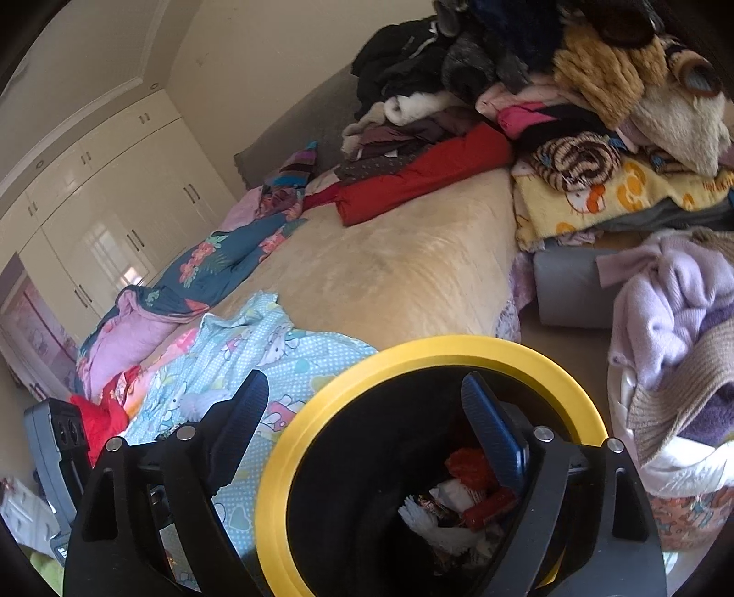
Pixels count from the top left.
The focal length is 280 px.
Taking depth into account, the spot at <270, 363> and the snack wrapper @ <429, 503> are 30.3 cm apart.
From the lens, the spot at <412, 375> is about 25.5 cm away.
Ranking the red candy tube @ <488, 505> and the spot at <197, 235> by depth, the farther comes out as the spot at <197, 235>.
